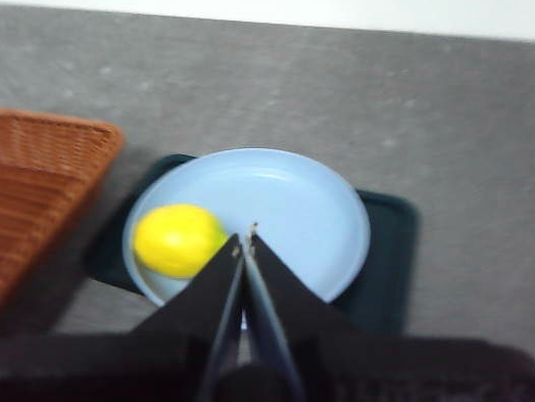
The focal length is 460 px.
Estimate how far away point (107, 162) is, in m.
0.416
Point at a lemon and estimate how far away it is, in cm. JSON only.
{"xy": [178, 237], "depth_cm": 34.6}
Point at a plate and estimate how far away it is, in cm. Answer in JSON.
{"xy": [309, 214], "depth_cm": 41.5}
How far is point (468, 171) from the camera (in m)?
0.463
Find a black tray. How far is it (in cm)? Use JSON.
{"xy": [373, 302], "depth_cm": 35.1}
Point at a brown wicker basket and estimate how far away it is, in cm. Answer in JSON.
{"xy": [5, 178], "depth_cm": 48.7}
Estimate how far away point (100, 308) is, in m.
0.368
